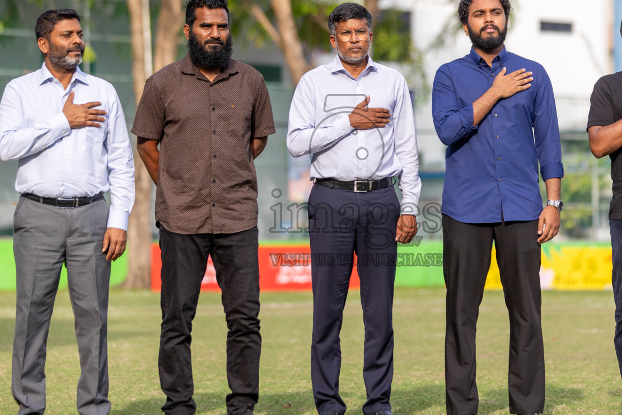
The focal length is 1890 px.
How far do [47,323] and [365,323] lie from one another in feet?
5.89

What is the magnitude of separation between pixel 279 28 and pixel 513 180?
109 ft

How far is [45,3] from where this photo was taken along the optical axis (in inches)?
1639

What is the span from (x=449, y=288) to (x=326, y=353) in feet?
2.47

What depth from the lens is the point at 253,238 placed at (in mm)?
10154

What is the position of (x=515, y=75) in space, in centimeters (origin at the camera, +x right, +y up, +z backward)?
(109, 70, -1007)

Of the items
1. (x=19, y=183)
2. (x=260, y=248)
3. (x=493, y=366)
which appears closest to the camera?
(x=19, y=183)

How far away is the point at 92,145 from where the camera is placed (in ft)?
32.3

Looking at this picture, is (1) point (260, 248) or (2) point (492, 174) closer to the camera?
(2) point (492, 174)

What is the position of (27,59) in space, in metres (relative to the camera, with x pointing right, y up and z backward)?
(-6.19, 3.23, -41.49)

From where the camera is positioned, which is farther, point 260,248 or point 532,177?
point 260,248

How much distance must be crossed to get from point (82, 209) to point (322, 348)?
154 cm

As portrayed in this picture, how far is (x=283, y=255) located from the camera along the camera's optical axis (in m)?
35.8

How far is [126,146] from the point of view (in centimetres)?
1023

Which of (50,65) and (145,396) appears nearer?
(50,65)

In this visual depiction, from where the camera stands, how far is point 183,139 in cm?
998

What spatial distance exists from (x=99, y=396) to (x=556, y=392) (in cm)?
388

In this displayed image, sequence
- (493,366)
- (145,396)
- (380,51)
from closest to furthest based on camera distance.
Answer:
1. (145,396)
2. (493,366)
3. (380,51)

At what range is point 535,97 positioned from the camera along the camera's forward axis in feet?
33.7

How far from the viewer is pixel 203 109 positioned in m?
10.0

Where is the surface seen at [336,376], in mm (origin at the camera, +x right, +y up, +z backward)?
(137, -917, -10279)

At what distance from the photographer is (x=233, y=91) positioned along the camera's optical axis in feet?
33.3

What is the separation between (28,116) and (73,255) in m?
0.75
